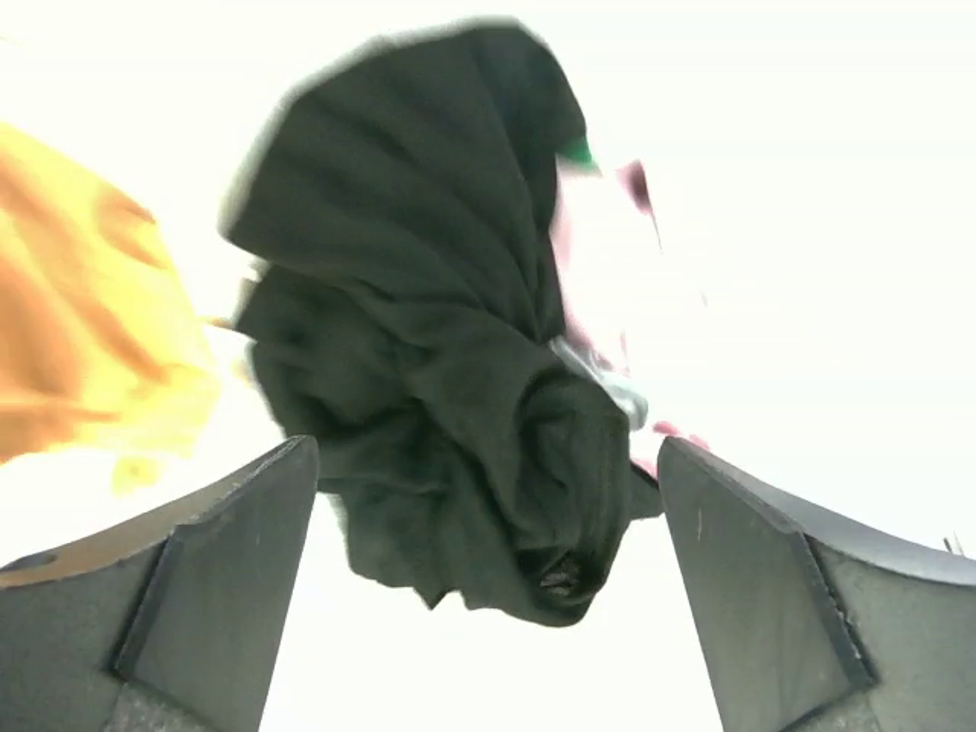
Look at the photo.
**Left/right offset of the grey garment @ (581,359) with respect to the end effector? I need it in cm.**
For the grey garment @ (581,359): 4.5 cm right.

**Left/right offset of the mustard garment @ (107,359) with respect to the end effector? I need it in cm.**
For the mustard garment @ (107,359): 22.5 cm left.

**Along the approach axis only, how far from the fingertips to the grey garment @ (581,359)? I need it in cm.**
Around 11.3 cm to go.

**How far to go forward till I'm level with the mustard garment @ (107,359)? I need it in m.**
0.149 m in the pointing direction.

